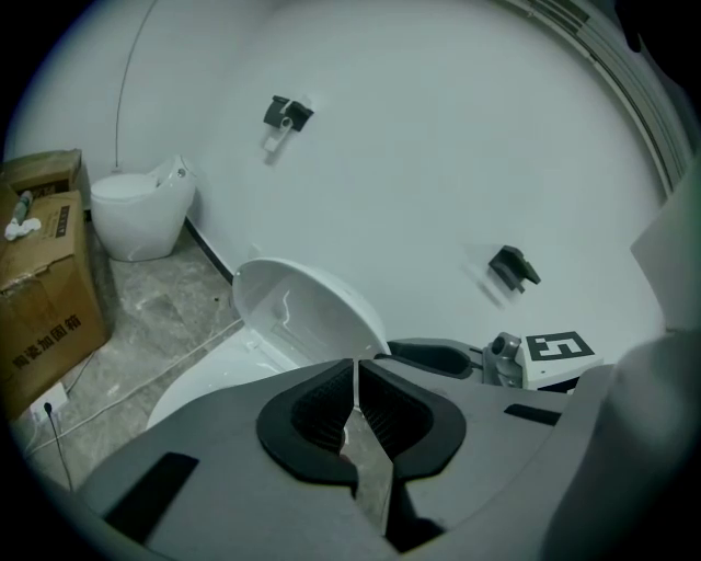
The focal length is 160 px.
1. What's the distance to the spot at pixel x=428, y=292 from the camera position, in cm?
about 62.5 centimetres
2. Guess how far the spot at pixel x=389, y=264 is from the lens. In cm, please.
about 64.1 centimetres
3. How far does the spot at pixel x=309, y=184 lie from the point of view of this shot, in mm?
about 638 millimetres
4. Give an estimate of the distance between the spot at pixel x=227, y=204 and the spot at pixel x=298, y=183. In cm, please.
about 55.2 centimetres
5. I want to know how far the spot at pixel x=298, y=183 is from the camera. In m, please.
about 0.651 metres
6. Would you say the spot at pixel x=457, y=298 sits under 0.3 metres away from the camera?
no
